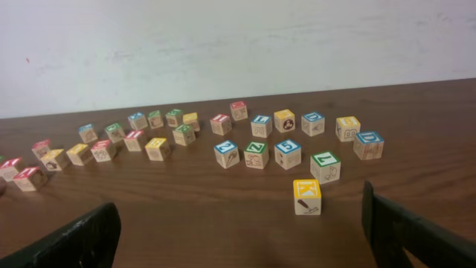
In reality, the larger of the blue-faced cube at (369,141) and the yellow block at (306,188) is the blue-faced cube.
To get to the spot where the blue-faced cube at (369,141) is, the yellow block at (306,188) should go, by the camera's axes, 4.3in to the right, 2.2in up and 2.3in forward.
